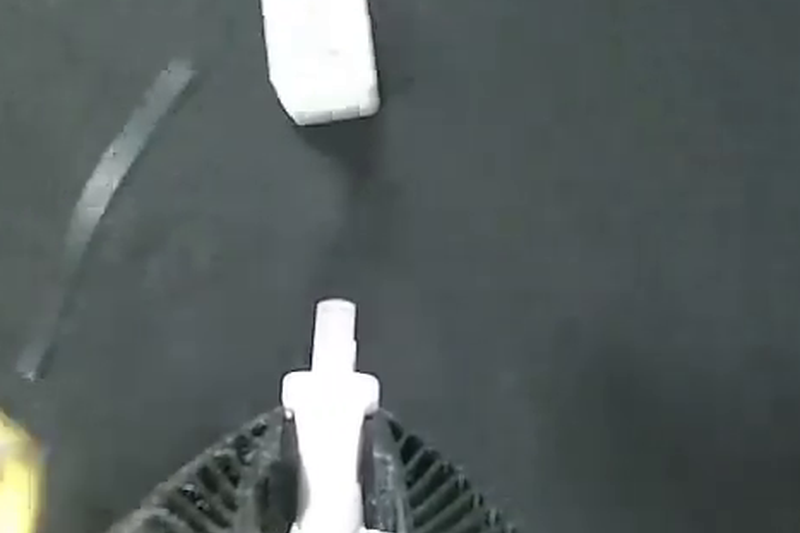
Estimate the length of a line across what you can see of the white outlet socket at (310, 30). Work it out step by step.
True span ≈ 3.2 cm
Edges: (265, 35), (370, 24)
Span in the image = √((370 - 265)² + (35 - 24)²) = 106 px
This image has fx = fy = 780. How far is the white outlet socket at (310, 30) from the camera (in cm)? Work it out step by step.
Distance from the camera = focal length · true span / span in the image = 780 · 3.2 / 106 = 23.5 cm
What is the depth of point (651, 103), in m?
0.240
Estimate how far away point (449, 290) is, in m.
0.237
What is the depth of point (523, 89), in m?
0.244
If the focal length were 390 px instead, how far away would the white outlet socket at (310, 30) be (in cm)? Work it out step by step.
Distance from the camera = focal length · true span / span in the image = 390 · 3.2 / 106 = 11.8 cm
